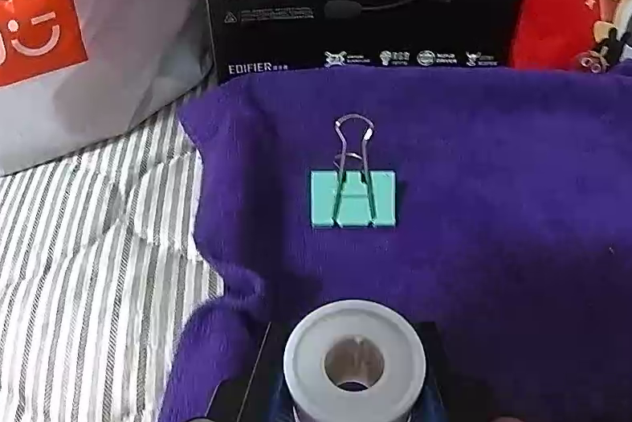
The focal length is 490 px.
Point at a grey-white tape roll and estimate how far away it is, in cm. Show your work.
Location: (352, 362)
Opposite edges: (286, 381), (423, 381)
Apparent size = 423 − 286 = 137 px
Actual size ≈ 2.7 cm
Distance = focal length × actual size ÷ apparent size = 490 × 2.7 ÷ 137 = 9.7 cm
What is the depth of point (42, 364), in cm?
19.0
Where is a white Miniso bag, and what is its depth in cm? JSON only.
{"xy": [26, 2], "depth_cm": 17.3}
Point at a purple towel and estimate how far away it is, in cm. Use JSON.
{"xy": [570, 278], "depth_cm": 22.9}
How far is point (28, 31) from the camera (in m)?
0.18
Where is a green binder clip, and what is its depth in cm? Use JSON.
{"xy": [343, 194], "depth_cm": 23.9}
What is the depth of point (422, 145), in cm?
28.5
